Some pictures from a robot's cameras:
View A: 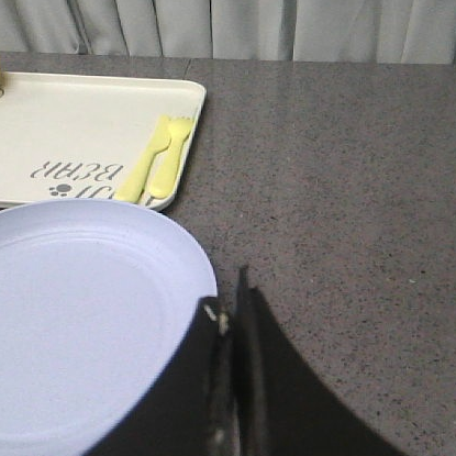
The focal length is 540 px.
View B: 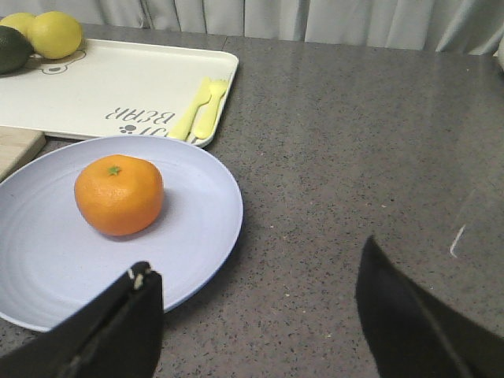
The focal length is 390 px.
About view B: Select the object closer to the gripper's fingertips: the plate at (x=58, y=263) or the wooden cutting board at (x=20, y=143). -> The plate
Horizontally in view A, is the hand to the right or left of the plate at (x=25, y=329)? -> Right
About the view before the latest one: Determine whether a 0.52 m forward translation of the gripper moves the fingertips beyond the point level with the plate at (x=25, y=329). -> Yes
